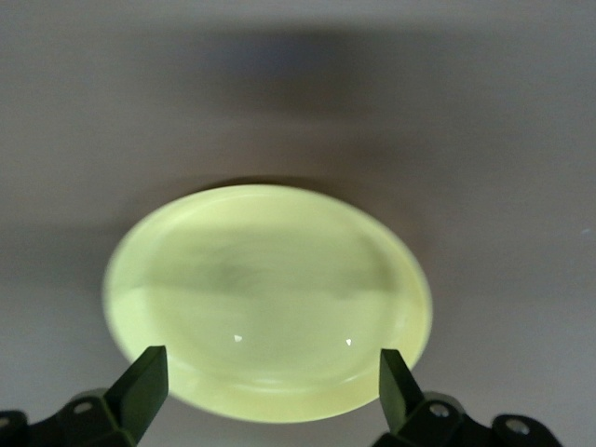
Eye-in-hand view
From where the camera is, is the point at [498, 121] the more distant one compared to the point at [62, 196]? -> no
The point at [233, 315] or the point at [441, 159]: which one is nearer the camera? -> point at [441, 159]
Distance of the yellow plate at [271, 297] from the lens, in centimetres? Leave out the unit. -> 22.2
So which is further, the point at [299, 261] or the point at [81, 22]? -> point at [299, 261]
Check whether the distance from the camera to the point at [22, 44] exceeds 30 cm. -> no
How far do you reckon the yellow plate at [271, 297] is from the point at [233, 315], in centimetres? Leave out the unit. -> 2.9
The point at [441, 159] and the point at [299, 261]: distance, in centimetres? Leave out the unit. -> 9.3
